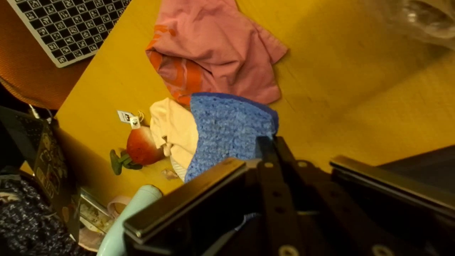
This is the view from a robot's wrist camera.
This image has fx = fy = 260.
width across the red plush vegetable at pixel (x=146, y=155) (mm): 59
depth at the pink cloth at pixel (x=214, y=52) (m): 0.343
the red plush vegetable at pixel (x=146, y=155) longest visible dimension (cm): 8.4
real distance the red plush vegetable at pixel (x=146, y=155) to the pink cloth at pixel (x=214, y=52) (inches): 11.4
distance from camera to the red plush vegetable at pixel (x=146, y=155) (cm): 53.8
